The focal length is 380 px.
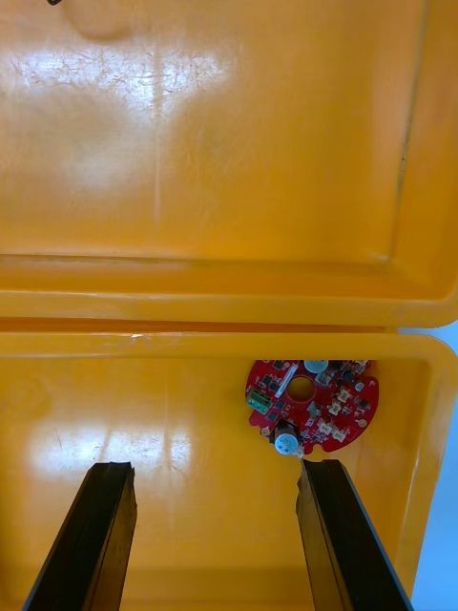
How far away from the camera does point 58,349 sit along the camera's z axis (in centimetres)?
18.8

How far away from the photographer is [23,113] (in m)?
0.22

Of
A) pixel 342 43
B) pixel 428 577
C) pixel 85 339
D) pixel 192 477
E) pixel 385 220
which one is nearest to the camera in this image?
pixel 85 339

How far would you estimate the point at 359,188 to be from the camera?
0.767 feet

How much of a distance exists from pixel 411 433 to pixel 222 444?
133 millimetres

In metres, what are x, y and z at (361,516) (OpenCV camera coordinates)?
(0.033, 0.051, 0.087)

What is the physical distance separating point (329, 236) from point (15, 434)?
272 millimetres

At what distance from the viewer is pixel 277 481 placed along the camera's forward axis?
0.970ft

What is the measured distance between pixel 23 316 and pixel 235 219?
134mm

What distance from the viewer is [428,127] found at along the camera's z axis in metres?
0.21

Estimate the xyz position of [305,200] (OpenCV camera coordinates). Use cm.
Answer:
(5.4, -6.1, 23.6)

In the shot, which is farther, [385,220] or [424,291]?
[385,220]

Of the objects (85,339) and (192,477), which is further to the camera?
(192,477)

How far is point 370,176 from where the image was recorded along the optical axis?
0.760ft

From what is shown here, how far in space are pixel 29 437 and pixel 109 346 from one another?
155 mm

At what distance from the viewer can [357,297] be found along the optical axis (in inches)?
7.49

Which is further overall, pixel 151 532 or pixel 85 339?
pixel 151 532

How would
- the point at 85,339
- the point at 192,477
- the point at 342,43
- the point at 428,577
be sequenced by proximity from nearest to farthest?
the point at 85,339
the point at 342,43
the point at 192,477
the point at 428,577

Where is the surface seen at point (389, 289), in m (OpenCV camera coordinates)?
(0.092, -0.004, 0.203)

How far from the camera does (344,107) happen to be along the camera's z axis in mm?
221

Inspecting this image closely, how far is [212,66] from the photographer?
0.705 feet

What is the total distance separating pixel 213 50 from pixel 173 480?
0.30 metres

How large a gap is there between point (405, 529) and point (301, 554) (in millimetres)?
127
